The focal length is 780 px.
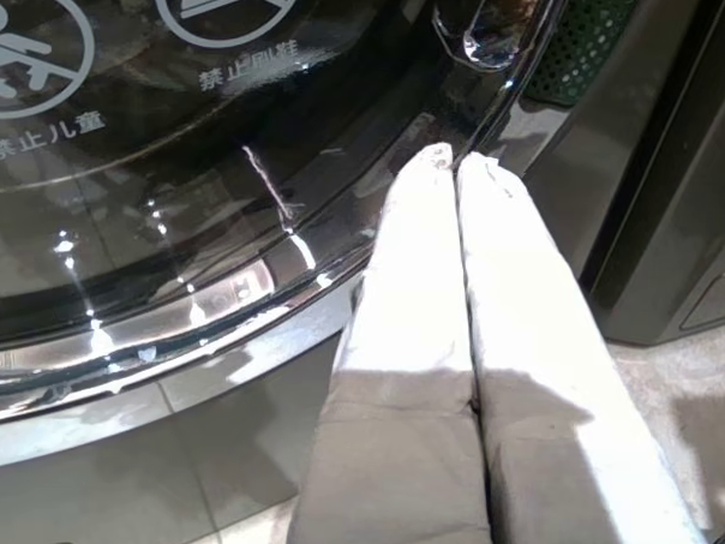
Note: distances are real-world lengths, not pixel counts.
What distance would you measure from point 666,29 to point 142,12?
0.260m

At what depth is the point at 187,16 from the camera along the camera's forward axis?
0.845ft

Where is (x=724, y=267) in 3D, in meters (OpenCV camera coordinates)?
(0.305, -0.005, 0.656)

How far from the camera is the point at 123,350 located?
385 millimetres

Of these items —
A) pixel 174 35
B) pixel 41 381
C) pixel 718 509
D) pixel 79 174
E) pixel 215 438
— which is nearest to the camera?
pixel 174 35

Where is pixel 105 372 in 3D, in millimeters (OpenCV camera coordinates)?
(-124, 48, 387)

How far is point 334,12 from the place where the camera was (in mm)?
289

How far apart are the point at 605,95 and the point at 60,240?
26.8 centimetres

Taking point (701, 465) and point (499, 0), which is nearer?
point (499, 0)

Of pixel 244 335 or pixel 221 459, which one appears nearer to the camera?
pixel 244 335

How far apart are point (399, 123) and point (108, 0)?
0.497 ft

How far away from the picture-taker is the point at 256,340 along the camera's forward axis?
416 millimetres

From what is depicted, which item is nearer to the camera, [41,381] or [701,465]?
[41,381]

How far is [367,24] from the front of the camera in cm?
30.4

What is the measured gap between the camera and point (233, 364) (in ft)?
1.401

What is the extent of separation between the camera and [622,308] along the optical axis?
712 mm

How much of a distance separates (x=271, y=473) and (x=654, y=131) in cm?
38.5

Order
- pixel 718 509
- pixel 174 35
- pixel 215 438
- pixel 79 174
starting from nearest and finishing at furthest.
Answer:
pixel 174 35, pixel 79 174, pixel 215 438, pixel 718 509

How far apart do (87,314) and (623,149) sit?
31.3cm

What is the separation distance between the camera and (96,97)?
0.880 ft

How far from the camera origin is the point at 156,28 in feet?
0.840

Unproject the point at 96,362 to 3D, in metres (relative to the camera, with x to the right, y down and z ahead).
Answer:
(-0.127, 0.042, 0.383)

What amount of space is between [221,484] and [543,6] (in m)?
0.429
